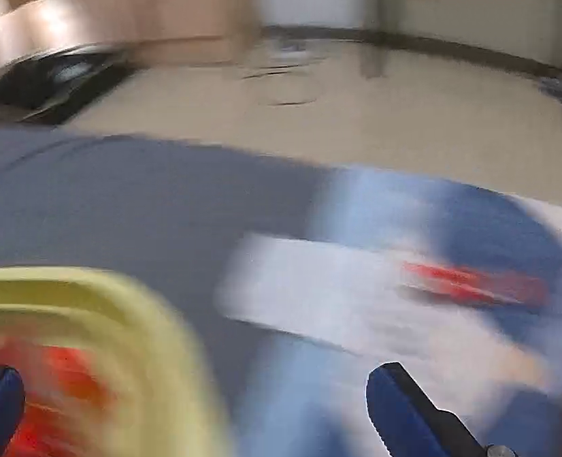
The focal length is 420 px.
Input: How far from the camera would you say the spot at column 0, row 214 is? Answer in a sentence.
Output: The distance from the camera to the spot at column 0, row 214 is 37.3 centimeters.
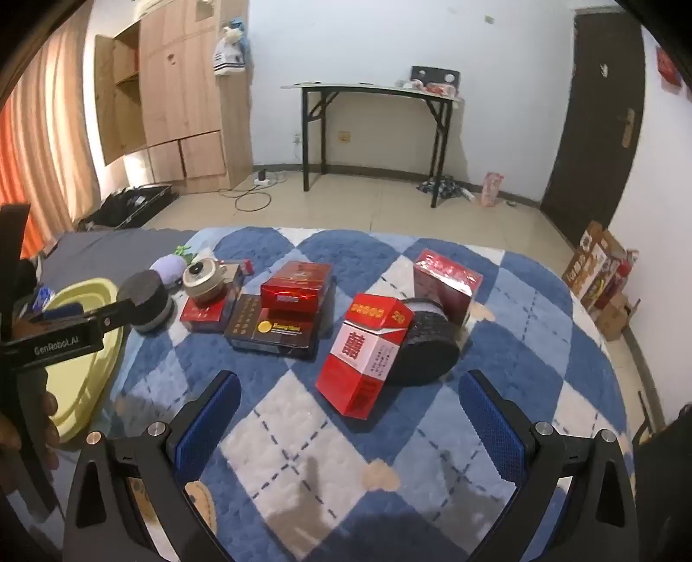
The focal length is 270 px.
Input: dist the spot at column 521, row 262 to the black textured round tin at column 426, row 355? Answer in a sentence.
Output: In the real scene, the spot at column 521, row 262 and the black textured round tin at column 426, row 355 are separated by 31.4 centimeters, point to point.
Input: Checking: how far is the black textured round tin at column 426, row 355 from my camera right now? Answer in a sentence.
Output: In camera coordinates, the black textured round tin at column 426, row 355 has a depth of 22.6 centimeters.
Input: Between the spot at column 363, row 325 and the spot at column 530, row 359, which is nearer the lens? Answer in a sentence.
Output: Comparing the spot at column 530, row 359 and the spot at column 363, row 325, the smaller distance from the camera belongs to the spot at column 363, row 325.
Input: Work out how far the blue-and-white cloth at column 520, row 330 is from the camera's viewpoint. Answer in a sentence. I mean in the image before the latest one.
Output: The depth of the blue-and-white cloth at column 520, row 330 is 24.4 centimeters.
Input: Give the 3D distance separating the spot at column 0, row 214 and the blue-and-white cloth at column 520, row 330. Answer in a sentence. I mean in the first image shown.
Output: In the real scene, the spot at column 0, row 214 and the blue-and-white cloth at column 520, row 330 are separated by 48.0 centimeters, point to point.
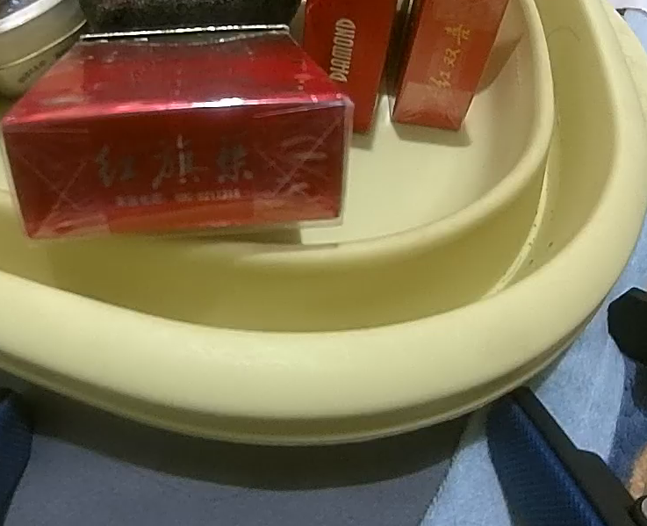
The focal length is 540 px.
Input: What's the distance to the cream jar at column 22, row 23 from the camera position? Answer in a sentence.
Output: Measured from the camera, the cream jar at column 22, row 23 is 12.8 centimeters away.
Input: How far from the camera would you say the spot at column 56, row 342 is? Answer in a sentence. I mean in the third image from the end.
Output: The distance from the camera to the spot at column 56, row 342 is 25.7 centimeters.
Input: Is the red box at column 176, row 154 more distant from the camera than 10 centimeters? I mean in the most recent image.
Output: No.
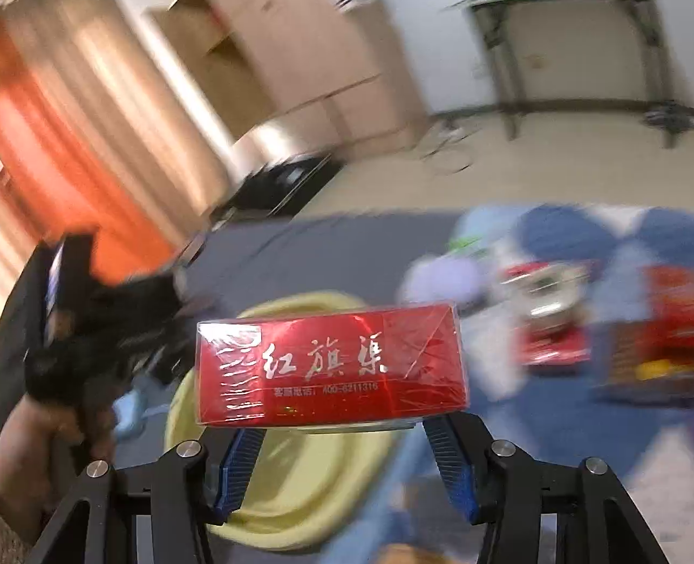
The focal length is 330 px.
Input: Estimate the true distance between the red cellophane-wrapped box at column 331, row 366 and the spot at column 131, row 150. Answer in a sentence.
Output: The 3D distance between the red cellophane-wrapped box at column 331, row 366 and the spot at column 131, row 150 comes to 235.6 centimeters.
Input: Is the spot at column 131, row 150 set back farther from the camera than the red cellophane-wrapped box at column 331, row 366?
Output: Yes.
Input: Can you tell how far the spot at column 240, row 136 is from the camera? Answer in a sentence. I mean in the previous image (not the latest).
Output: The range from the camera to the spot at column 240, row 136 is 8.0 centimeters.
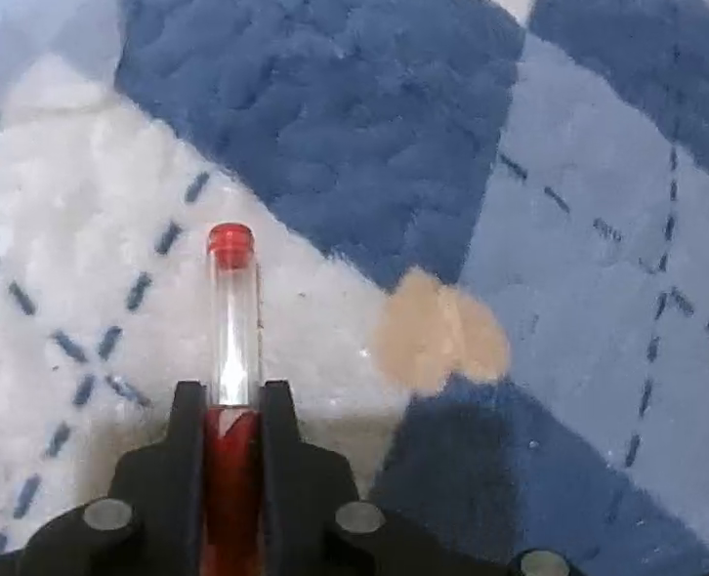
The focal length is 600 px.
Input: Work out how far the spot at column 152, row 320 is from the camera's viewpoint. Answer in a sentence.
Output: In camera coordinates, the spot at column 152, row 320 has a depth of 12.8 centimeters.
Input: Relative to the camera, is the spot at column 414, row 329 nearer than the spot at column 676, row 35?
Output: Yes.
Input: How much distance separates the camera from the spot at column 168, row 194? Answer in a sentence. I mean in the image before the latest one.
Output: From the lens, the spot at column 168, row 194 is about 195.9 centimeters away.
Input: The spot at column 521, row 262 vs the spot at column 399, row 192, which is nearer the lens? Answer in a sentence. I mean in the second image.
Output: From the camera's viewpoint, the closer of the spot at column 521, row 262 and the spot at column 399, row 192 is the spot at column 521, row 262.
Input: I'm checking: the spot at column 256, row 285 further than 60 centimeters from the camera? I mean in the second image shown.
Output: No.
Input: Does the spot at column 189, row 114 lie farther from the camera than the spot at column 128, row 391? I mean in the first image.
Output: Yes.
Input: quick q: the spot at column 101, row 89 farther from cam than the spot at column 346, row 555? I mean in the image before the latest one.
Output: Yes.
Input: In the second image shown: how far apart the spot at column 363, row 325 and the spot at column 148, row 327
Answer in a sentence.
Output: Taking depth into account, the spot at column 363, row 325 and the spot at column 148, row 327 are 29.4 centimeters apart.
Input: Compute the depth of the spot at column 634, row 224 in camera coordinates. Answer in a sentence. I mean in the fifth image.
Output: The distance between the camera and the spot at column 634, row 224 comes out to 15.4 centimeters.
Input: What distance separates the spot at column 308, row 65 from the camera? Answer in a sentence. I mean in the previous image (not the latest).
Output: The scene depth at the spot at column 308, row 65 is 162.3 centimeters.
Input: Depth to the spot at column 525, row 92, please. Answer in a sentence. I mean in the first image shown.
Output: The z-distance from the camera to the spot at column 525, row 92 is 151.8 centimeters.
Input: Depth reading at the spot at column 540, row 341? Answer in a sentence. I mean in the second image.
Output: The z-distance from the camera to the spot at column 540, row 341 is 28.4 centimeters.
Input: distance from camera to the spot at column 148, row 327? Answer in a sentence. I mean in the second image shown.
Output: From where the picture was taken, the spot at column 148, row 327 is about 29.2 centimeters away.
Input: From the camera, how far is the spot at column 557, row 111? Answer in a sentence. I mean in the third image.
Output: By my estimate, the spot at column 557, row 111 is 15.1 centimeters from the camera.
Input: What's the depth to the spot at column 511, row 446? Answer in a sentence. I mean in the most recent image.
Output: The distance between the lens and the spot at column 511, row 446 is 13.1 centimeters.
